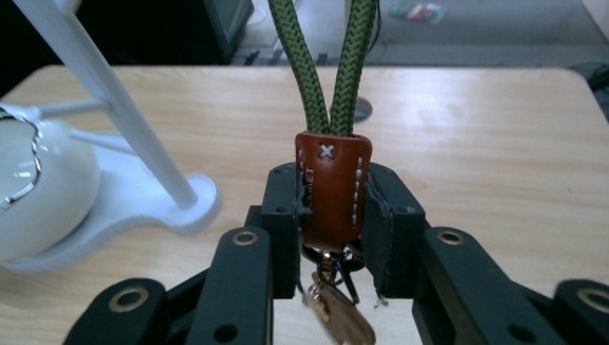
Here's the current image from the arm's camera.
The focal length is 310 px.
Operator: I want to know how far the key strap at (332, 189) is from the camera. (in centimetres) A rough figure will do.
Robot: 9 centimeters
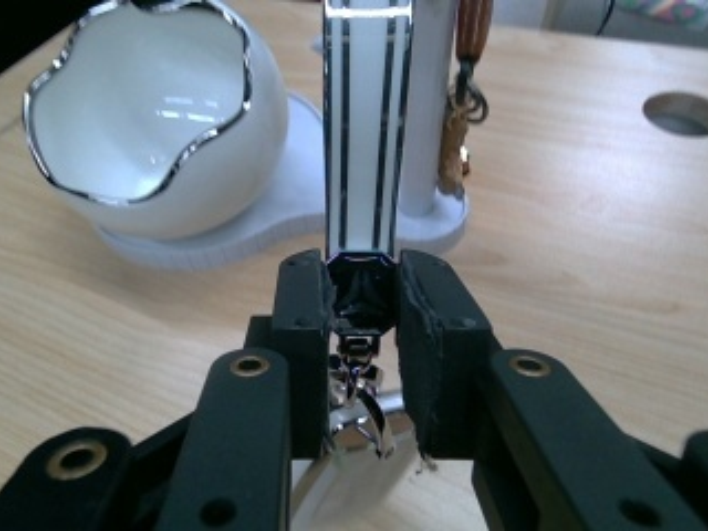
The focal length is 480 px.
Operator: I want to know how far the white post at (430, 100) is from the camera. (in centimetres) A rough figure will do.
Robot: 22 centimeters
